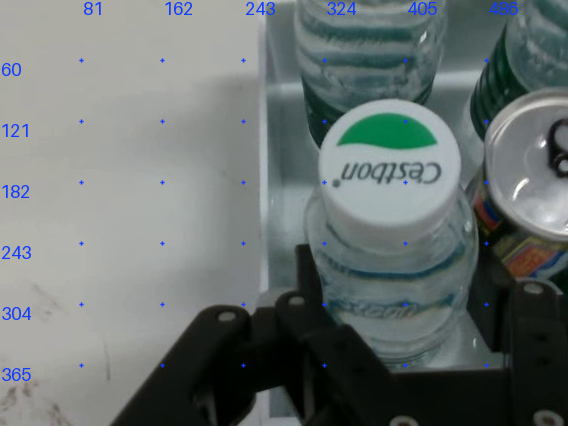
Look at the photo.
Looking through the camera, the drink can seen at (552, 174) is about 20.1 centimeters away.
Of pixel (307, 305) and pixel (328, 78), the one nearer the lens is pixel (307, 305).
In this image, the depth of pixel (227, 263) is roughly 34.0 centimeters.
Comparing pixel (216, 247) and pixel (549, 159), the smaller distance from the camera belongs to pixel (549, 159).
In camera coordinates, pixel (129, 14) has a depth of 39.9 centimeters.
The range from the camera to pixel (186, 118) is 37.1 centimeters.
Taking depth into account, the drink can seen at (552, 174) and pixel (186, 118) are 23.1 centimeters apart.
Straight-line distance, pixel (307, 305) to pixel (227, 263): 19.9 centimeters.
